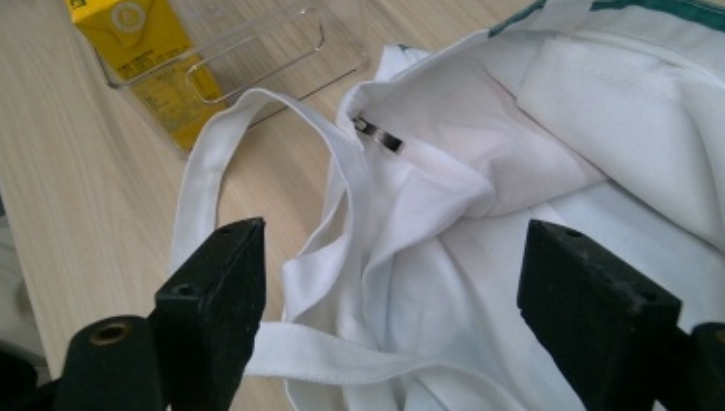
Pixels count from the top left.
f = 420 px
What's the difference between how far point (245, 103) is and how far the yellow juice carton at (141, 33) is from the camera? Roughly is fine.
5 cm

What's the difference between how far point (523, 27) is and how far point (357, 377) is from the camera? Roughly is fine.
6 cm

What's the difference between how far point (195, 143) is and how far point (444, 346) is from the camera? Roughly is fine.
5 cm

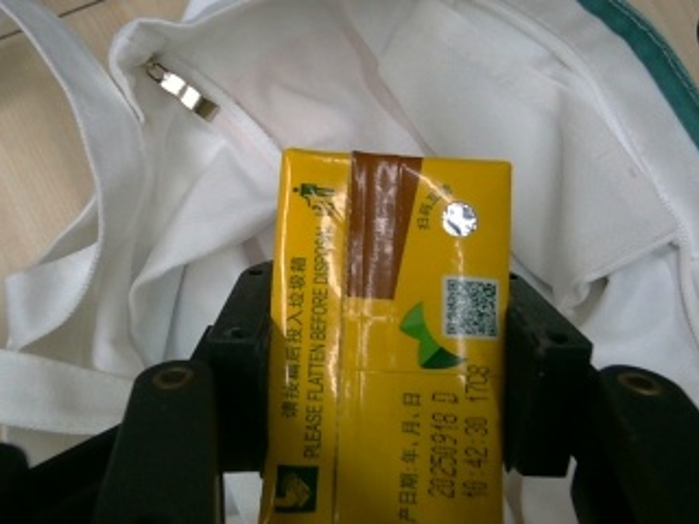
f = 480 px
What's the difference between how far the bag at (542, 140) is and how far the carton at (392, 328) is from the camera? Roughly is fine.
13 cm

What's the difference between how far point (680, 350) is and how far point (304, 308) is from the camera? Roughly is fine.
12 cm

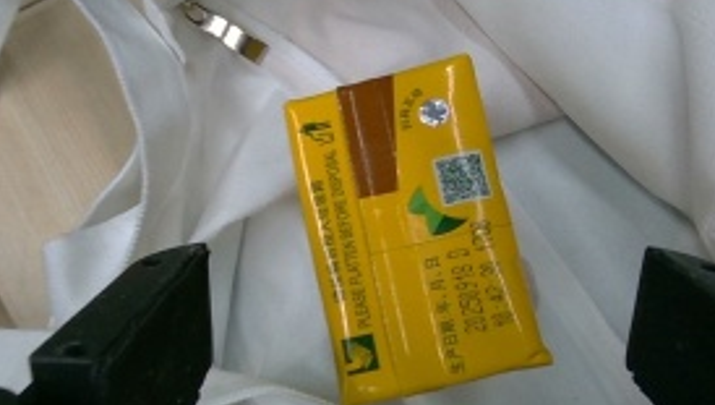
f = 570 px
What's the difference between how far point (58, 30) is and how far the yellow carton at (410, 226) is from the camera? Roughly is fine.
14 cm

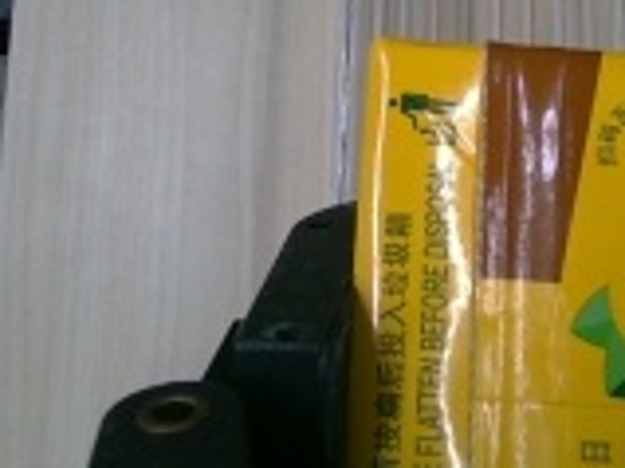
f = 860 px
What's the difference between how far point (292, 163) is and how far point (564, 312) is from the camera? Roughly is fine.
21 cm

